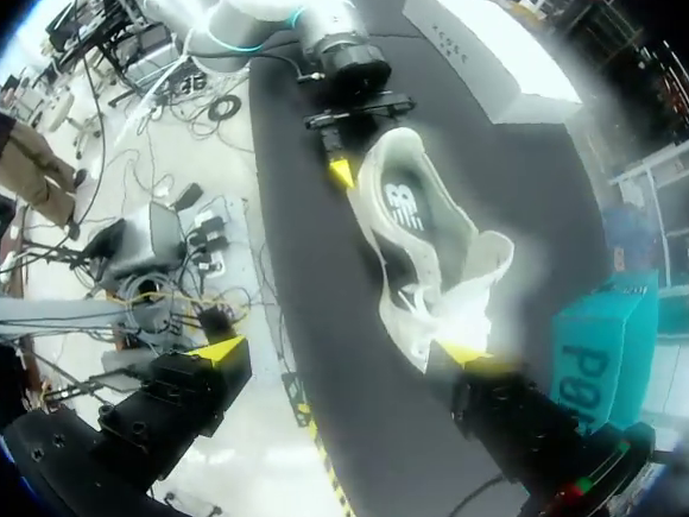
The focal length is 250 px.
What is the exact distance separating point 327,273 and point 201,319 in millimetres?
829

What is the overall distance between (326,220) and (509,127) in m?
0.384

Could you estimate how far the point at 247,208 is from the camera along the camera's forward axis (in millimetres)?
1051

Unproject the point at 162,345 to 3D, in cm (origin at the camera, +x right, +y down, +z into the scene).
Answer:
(-65.6, 31.9, 69.2)

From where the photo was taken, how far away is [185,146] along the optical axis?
3.530 ft

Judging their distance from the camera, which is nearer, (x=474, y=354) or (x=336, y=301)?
(x=474, y=354)

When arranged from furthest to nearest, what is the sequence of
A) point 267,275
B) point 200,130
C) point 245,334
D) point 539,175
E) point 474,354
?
point 200,130, point 267,275, point 245,334, point 539,175, point 474,354

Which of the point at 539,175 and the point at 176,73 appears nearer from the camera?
the point at 539,175

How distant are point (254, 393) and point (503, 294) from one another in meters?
1.060

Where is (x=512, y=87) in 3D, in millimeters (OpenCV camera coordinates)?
(262, -262, 254)

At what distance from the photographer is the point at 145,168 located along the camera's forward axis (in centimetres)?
104.1

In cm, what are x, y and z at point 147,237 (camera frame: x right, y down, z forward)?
(-70.4, -7.1, 69.5)

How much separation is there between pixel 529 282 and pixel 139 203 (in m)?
1.608

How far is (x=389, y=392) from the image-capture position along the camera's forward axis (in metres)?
0.286

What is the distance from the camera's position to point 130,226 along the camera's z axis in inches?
27.18

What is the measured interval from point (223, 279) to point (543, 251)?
100.3cm

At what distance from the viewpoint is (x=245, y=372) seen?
9.8 centimetres

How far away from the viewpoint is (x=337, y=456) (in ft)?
0.890

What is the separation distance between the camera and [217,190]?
1.055m

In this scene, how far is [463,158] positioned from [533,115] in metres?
0.214

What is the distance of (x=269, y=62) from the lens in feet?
1.084

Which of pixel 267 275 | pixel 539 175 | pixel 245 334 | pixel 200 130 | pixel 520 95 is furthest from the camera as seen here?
pixel 200 130

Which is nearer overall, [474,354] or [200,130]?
[474,354]
